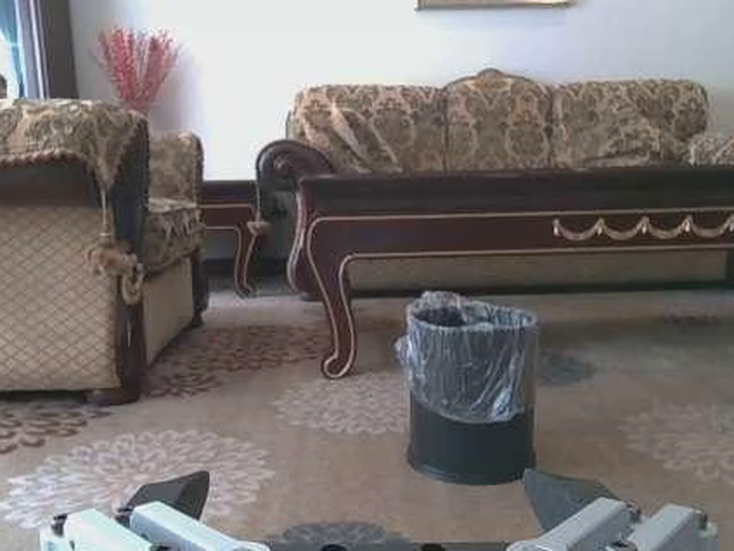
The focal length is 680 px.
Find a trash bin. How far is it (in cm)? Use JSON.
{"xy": [466, 354], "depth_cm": 106.9}
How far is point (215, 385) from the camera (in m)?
1.700
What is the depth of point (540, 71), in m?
3.536
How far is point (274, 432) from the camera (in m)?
1.372
